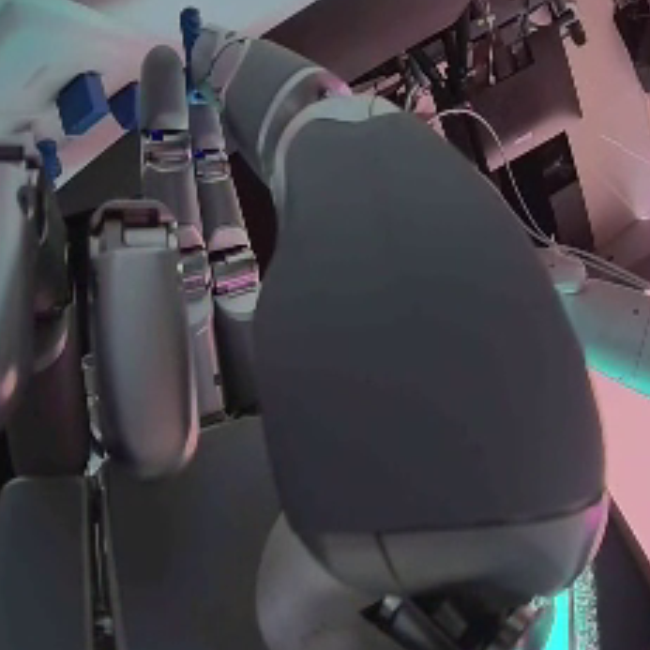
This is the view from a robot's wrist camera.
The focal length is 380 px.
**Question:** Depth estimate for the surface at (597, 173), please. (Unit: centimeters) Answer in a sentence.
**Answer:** The surface at (597, 173) is at a depth of 248.3 cm.

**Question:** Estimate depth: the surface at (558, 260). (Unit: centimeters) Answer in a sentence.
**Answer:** In this image, the depth of the surface at (558, 260) is roughly 43.6 cm.

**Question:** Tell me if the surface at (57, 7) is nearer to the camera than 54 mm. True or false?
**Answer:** False.

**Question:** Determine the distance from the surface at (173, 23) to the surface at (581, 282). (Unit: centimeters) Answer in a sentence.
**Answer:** The segment joining the surface at (173, 23) and the surface at (581, 282) has a length of 49.2 cm.

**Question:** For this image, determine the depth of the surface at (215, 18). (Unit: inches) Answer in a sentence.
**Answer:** The z-distance from the camera to the surface at (215, 18) is 6.1 in.

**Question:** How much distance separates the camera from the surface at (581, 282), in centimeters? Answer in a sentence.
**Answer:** The camera sees the surface at (581, 282) at a depth of 42.3 cm.

